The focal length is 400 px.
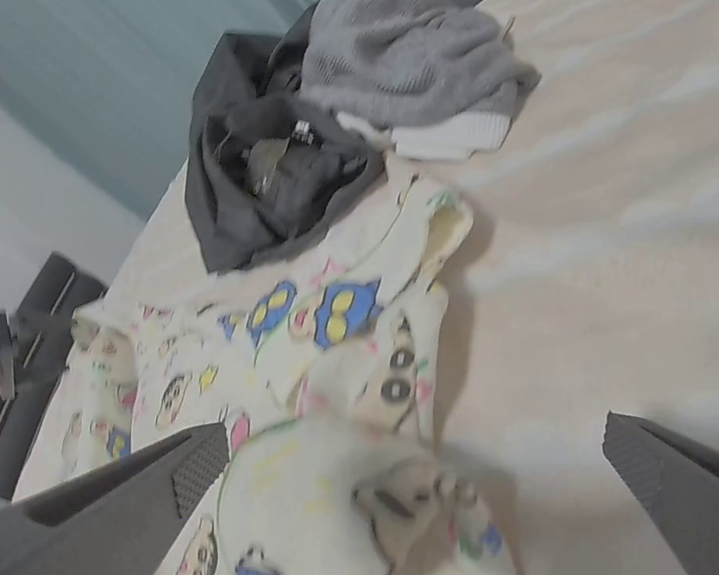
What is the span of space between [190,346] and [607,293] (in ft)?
1.05

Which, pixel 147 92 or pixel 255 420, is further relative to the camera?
pixel 147 92

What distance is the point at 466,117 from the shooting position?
221 millimetres

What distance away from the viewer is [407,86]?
23.6 cm

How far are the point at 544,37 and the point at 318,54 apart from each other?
0.18 metres

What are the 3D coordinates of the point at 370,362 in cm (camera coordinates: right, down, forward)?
(0.4, 3.0, 16.0)

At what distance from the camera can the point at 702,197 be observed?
0.12 metres

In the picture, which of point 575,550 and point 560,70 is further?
point 560,70

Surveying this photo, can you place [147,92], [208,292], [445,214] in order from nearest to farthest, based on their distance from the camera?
[445,214] → [208,292] → [147,92]

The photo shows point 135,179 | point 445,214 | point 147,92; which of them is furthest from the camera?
point 135,179

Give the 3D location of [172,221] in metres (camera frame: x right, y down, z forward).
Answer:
(-0.337, -0.111, 0.693)

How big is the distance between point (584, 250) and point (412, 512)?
4.43 inches

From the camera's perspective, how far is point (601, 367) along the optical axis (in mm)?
120

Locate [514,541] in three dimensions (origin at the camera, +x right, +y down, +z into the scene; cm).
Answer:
(4.6, 8.0, 11.1)

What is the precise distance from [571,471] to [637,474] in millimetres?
38

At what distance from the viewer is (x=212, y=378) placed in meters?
0.29

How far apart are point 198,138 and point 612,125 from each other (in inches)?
12.19

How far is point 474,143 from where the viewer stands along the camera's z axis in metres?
0.22

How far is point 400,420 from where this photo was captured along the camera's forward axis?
5.58 inches

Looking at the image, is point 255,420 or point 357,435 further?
point 255,420

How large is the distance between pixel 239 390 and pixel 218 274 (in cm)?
15.9

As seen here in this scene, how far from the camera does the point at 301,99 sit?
0.29 m

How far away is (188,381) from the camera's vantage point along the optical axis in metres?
0.31
